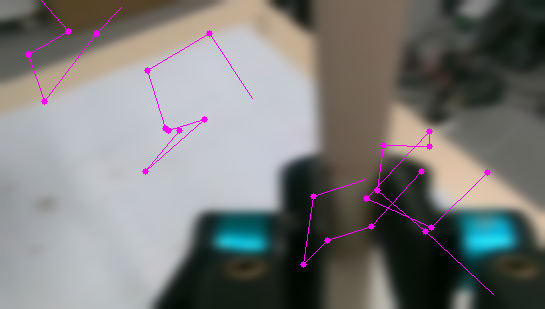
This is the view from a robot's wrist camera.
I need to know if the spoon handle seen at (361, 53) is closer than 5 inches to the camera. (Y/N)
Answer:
Y.
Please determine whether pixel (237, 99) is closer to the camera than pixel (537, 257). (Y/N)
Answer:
N.
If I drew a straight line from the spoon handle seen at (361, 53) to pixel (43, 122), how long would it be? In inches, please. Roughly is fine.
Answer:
23 inches.
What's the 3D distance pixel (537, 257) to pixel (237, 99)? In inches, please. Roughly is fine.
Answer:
21 inches.
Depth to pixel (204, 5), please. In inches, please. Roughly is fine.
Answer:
82 inches.
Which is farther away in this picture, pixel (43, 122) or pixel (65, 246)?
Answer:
Pixel (43, 122).
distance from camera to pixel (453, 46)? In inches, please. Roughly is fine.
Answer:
66 inches.
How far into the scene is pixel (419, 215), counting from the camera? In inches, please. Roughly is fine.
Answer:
3 inches.
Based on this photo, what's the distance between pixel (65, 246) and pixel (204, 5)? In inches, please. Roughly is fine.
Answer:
71 inches.
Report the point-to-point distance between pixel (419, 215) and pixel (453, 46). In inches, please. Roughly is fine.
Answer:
70 inches.
